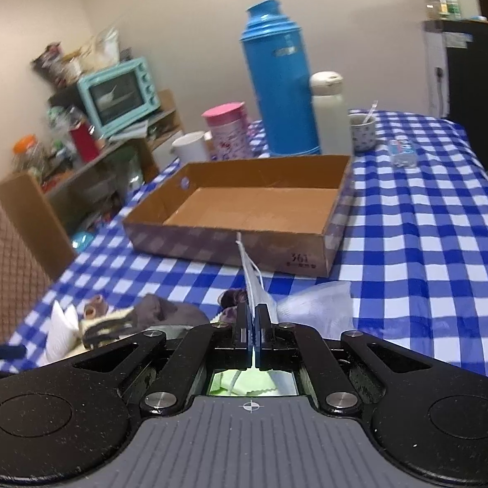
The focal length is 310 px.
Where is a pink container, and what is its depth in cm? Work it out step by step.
Position in the image: (227, 129)
Endpoints: (211, 134), (247, 129)
Size in the image = √((247 − 211)² + (134 − 129)²) = 36 px
Physical size ≈ 8.4 cm
Distance from the camera = focal length × physical size ÷ size in the image = 310 × 8.4 ÷ 36 = 72.3 cm
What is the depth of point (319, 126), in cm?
57.0
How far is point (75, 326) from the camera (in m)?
0.29
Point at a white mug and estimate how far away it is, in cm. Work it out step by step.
Position in the image: (190, 148)
Endpoints: (174, 153), (207, 145)
Size in the image = √((207 − 174)² + (153 − 145)²) = 34 px
Physical size ≈ 8.3 cm
Distance from the camera = focal length × physical size ÷ size in the image = 310 × 8.3 ÷ 34 = 75.7 cm
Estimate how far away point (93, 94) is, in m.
1.08
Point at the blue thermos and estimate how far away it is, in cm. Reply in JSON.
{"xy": [280, 84], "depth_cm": 54.8}
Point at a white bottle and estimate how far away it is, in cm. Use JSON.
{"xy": [330, 112], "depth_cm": 53.5}
